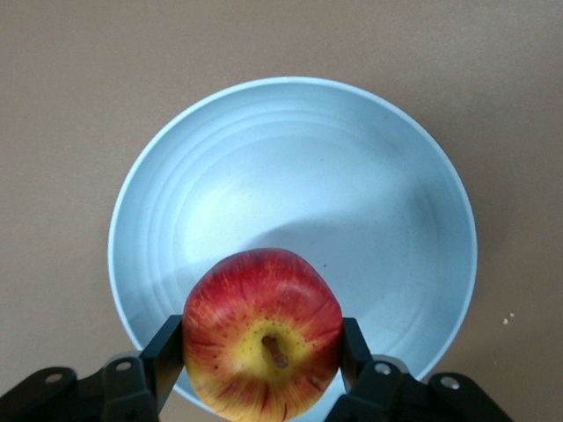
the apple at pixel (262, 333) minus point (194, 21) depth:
-5.6 cm.
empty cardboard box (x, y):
Not in view.
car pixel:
No car visible.
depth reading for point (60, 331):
22.1 cm.
